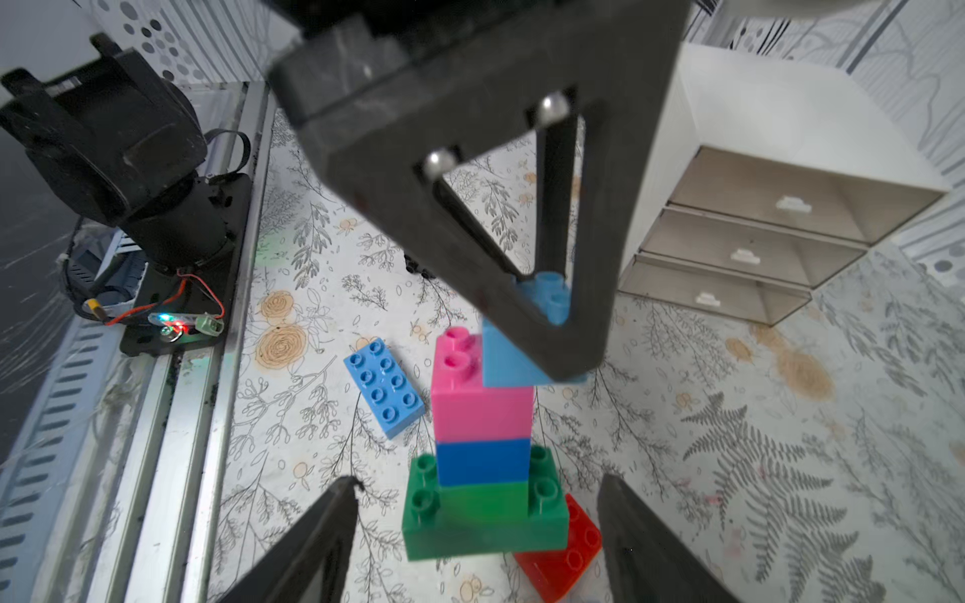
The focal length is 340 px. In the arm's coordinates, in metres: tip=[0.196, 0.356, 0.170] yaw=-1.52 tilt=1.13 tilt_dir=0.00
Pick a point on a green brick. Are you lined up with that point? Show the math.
Green brick: at (480, 503)
Where the gripper would land if it went straight down: (470, 513)
Gap right in the picture ≈ 0.004 m
Gap up in the picture ≈ 0.003 m
Picture right, in the arm's axes = (cos(yaw), sin(yaw)) = (cos(-1.52), sin(-1.52)) = (0.051, -0.999)
Picture up, in the arm's axes = (-sin(yaw), cos(yaw)) = (0.999, 0.051)
Move = gap right * picture right + gap up * picture up = 0.004 * (0.051, -0.999) + 0.003 * (0.999, 0.051) = (0.003, -0.004) m
New position = tip + move = (0.196, 0.356) + (0.003, -0.004) = (0.199, 0.352) m
Distance to move = sqrt(0.003^2 + (-0.004)^2) = 0.005 m
Lined up (within 0.02 m)? 0.005 < 0.02, so yes
